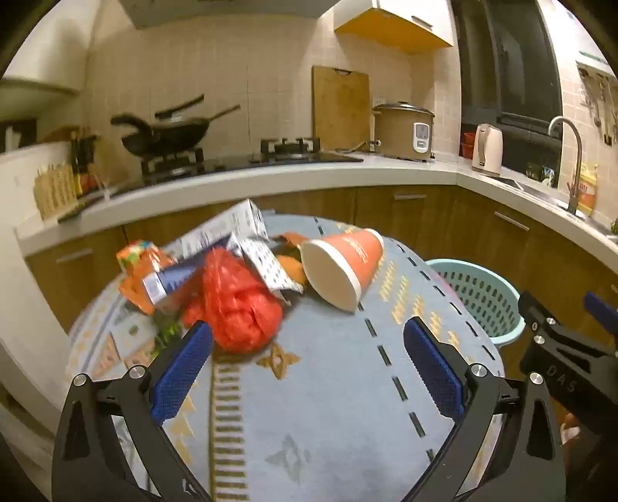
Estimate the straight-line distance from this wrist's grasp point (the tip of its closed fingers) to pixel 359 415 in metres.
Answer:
0.11

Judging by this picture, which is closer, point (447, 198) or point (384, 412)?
point (384, 412)

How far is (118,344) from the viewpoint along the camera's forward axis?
21.4 centimetres

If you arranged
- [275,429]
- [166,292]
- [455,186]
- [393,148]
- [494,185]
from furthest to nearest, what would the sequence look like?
[393,148] → [455,186] → [494,185] → [166,292] → [275,429]

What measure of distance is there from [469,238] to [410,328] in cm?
83.8

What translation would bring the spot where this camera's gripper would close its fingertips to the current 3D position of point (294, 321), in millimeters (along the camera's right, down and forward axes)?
(-16, 40, 131)

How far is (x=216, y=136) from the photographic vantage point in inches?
34.77

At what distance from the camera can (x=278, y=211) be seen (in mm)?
551

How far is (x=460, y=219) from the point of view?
75.9 cm

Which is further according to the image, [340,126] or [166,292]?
[340,126]

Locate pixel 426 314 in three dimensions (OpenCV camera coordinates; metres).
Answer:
(0.144, 0.073, 0.259)

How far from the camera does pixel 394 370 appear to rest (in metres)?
0.20

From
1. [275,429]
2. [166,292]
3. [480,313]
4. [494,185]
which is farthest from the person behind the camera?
[494,185]

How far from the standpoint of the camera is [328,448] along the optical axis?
13.8cm

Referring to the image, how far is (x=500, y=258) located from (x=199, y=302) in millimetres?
855

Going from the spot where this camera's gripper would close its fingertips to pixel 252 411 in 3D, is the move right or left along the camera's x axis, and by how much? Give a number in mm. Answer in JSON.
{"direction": "left", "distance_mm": 48}

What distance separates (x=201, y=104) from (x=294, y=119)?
1.411 feet

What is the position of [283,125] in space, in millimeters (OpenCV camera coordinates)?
(-114, -594, 969)

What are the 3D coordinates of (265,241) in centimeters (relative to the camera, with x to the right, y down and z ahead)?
(-5.8, -1.9, 31.7)

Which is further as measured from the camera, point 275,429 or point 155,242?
point 155,242

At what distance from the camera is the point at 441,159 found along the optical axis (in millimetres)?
1104

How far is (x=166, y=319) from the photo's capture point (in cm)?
26.1

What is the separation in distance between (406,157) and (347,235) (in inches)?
28.64

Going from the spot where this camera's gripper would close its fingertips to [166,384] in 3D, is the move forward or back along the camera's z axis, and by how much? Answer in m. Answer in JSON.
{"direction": "back", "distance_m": 0.067}

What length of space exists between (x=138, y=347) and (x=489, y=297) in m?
0.66

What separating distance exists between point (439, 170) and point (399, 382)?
727 mm

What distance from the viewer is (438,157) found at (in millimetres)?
1107
